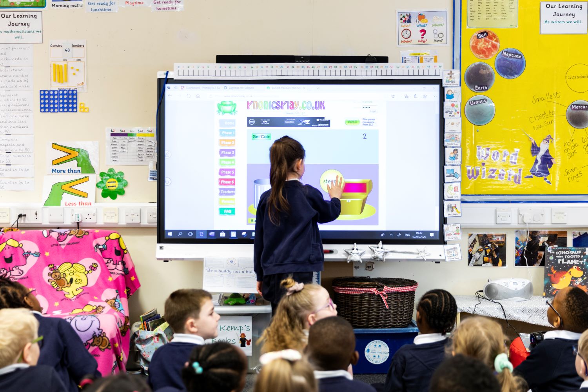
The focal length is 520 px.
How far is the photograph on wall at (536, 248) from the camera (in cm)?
305.1
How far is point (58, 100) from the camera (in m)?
3.06
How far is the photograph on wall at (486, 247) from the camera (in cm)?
306.6
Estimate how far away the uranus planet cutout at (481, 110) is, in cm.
301.2
